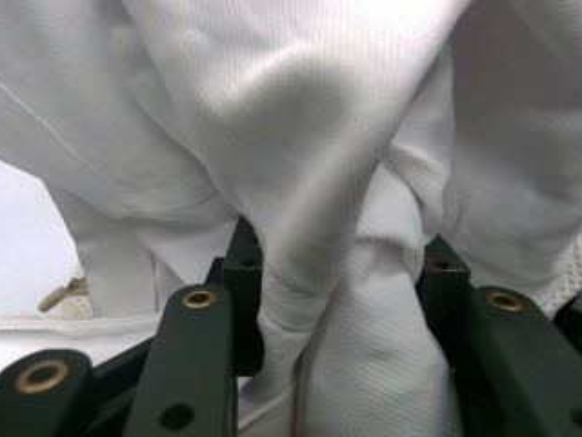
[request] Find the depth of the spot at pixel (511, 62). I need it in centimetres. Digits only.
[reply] 8.0
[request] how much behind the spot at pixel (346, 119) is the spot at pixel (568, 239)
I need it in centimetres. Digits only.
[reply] 3.0
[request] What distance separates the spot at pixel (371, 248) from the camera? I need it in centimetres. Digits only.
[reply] 7.5
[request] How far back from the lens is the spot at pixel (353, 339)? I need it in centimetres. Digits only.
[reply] 7.2
